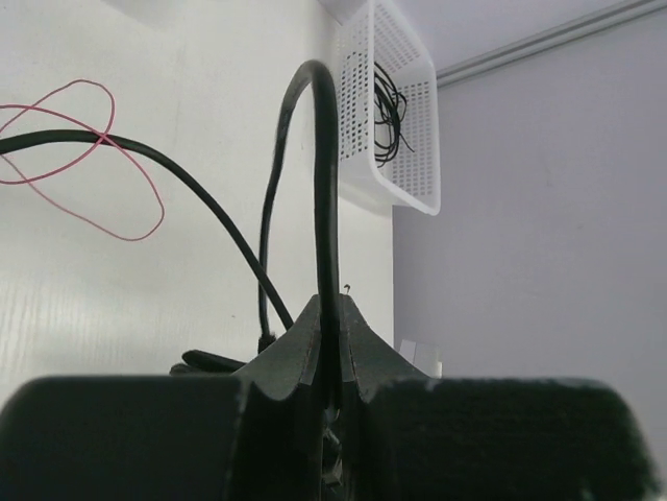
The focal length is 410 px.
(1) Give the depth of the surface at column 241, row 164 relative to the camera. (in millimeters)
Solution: Roughly 529 millimeters
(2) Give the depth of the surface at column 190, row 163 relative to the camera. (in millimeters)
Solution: Roughly 466 millimeters
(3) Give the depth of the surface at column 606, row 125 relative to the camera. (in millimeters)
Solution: Roughly 719 millimeters
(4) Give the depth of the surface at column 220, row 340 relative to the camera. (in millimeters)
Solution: Roughly 475 millimeters
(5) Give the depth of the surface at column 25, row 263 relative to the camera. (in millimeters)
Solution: Roughly 327 millimeters
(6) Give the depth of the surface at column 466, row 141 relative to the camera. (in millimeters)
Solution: Roughly 869 millimeters
